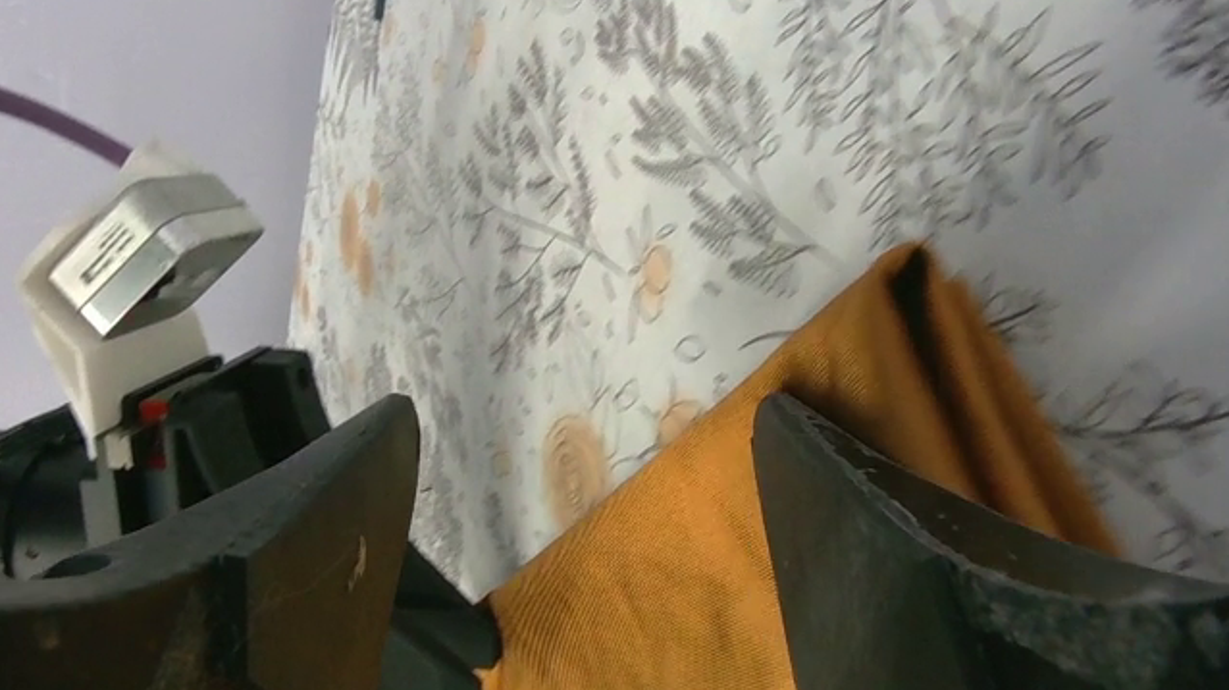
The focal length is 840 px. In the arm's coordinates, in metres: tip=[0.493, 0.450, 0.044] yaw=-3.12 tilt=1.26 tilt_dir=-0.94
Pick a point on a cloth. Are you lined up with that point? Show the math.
Cloth: pixel (646, 665)
Spot straight below the gripper: (725, 398)
Gap right in the image: about -0.037 m
Gap up in the image: about -0.066 m
Image right, in the arm's axes = (cos(yaw), sin(yaw)) = (cos(-3.12), sin(-3.12)) = (-1.000, -0.022)
Image up, in the arm's axes = (-sin(yaw), cos(yaw)) = (0.022, -1.000)
Move = gap right * image right + gap up * image up = -0.037 * (-1.000, -0.022) + (-0.066) * (0.022, -1.000) = (0.036, 0.067) m
New position = tip + move = (0.493, 0.450) + (0.036, 0.067) = (0.529, 0.517) m
Length of the move = sqrt(0.036^2 + 0.067^2) = 0.076 m
Lined up (within 0.02 m)? 0.076 >= 0.02, so no
